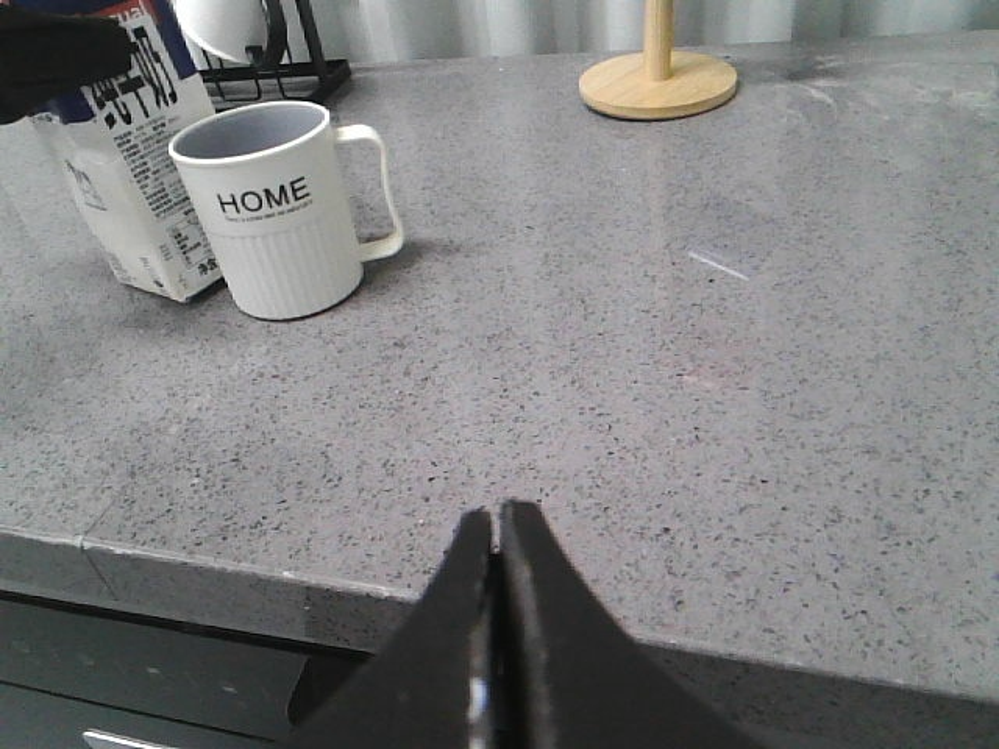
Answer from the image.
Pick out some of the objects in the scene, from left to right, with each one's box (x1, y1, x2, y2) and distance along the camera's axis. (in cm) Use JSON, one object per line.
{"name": "white mug", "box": [169, 100, 404, 320], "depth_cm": 37.6}
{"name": "black wire rack", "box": [198, 0, 351, 109], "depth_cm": 77.9}
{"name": "wooden paper towel holder", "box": [579, 0, 738, 120], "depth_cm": 63.0}

